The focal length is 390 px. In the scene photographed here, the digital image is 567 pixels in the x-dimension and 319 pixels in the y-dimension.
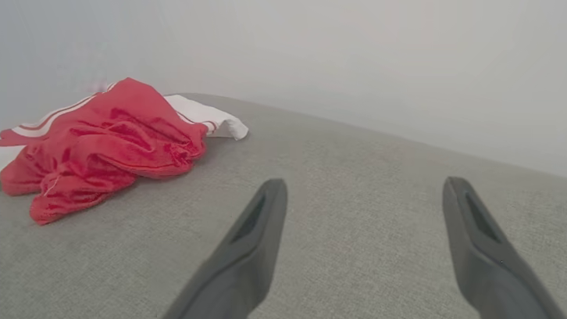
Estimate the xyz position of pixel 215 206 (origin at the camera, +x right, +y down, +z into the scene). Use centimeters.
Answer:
(-5.9, 4.2, 37.1)

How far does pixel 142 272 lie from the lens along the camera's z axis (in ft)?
1.05

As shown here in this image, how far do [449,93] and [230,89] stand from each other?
436mm

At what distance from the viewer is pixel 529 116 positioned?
0.48 m

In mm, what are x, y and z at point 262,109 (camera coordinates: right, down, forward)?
(-30, -73, 568)

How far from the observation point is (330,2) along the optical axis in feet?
1.87

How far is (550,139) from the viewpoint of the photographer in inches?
18.72

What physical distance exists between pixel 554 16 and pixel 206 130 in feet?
1.41

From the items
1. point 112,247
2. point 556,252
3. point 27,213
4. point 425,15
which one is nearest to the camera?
point 556,252

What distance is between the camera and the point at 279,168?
1.356ft

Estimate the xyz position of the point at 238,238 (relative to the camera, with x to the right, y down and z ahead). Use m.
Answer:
(-0.009, 0.017, 0.089)

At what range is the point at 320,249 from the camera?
306 mm

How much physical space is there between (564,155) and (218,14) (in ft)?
2.02

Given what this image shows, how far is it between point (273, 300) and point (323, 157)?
0.18 meters

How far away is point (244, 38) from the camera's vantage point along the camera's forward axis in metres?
0.71

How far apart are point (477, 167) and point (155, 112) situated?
346mm

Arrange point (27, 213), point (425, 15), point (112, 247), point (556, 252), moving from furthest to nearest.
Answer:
point (425, 15), point (27, 213), point (112, 247), point (556, 252)

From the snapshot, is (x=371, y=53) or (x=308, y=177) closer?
(x=308, y=177)

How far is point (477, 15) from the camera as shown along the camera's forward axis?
45.5cm

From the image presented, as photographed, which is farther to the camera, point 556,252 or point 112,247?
point 112,247

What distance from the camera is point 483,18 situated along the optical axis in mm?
452

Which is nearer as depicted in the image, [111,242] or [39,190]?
[111,242]

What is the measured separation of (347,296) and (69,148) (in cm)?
30.4
